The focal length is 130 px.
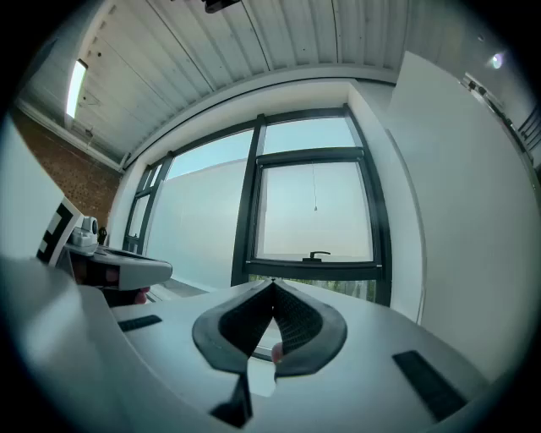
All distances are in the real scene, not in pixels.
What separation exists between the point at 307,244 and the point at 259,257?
34.4cm

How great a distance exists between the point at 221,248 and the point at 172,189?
3.962 feet

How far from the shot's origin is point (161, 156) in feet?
5.700

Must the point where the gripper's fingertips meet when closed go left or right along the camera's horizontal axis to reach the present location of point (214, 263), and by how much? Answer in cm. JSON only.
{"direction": "left", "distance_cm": 46.7}

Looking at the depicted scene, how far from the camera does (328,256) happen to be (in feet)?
2.471

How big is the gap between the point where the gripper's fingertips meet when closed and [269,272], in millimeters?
725

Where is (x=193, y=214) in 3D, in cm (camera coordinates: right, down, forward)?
(-80.5, -2.6, 115.6)

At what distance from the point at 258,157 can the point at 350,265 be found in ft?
3.357

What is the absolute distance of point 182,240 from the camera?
1.113 metres

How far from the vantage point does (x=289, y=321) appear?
8.2 centimetres

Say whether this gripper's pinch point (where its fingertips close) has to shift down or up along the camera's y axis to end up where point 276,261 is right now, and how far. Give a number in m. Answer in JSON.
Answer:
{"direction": "down", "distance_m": 0.229}

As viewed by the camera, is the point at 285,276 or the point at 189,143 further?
the point at 189,143

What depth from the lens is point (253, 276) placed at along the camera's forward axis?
2.746 feet

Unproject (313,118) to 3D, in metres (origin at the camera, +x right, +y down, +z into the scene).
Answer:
(0.429, -1.066, 1.155)

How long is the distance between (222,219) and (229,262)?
0.358m

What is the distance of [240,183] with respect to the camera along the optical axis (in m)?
1.081

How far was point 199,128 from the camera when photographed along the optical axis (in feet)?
4.382

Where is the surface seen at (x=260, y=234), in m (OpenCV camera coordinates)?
(-0.093, 0.128, 0.918)

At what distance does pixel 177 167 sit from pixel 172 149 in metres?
0.453

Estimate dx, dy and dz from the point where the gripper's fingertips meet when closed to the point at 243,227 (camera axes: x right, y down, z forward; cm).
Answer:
(-20.0, 1.5, 74.1)

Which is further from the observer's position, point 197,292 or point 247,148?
point 247,148

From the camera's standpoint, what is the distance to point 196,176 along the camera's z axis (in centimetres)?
132.0

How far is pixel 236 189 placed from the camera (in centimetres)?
107.6

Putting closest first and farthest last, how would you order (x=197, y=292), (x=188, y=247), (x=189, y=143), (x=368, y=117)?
1. (x=368, y=117)
2. (x=197, y=292)
3. (x=188, y=247)
4. (x=189, y=143)

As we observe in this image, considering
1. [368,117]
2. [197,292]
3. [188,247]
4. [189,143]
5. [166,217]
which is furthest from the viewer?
[189,143]

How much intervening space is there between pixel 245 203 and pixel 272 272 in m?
0.504

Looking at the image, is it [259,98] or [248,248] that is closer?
[248,248]
